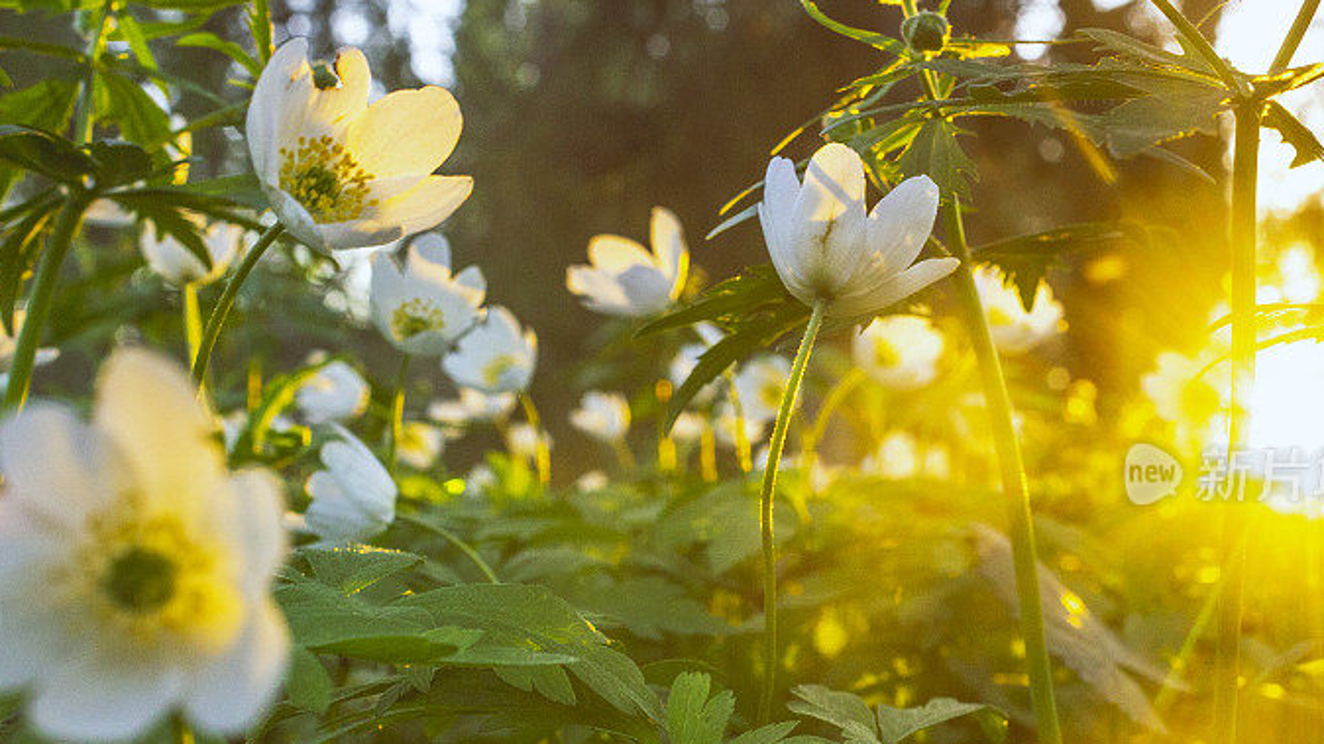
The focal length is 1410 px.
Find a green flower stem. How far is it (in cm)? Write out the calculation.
Position in the image: (767, 517)
Edges: (759, 721), (818, 301)
Size in the image = √((818 − 759)² + (721 − 301)²) = 424 px
Actual size ≈ 7.0 cm
Depth = focal length × actual size ÷ size in the image = 1410 × 7.0 ÷ 424 = 23.3 cm
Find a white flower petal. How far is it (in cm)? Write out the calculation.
Position in the image: (101, 699)
Edges: (28, 707), (183, 686)
Size in the image = √((183 − 28)² + (707 − 686)²) = 156 px
Actual size ≈ 1.7 cm
Depth = focal length × actual size ÷ size in the image = 1410 × 1.7 ÷ 156 = 15.4 cm
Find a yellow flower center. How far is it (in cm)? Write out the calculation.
Position in the image: (158, 584)
Edges: (89, 534), (232, 637)
Size in the image = √((232 − 89)² + (637 − 534)²) = 176 px
Actual size ≈ 1.9 cm
Depth = focal length × actual size ÷ size in the image = 1410 × 1.9 ÷ 176 = 15.2 cm
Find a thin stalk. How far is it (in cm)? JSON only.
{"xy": [1228, 550], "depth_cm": 23.6}
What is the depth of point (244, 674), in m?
0.147
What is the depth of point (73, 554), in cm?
15.5
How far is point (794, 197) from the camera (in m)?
0.230
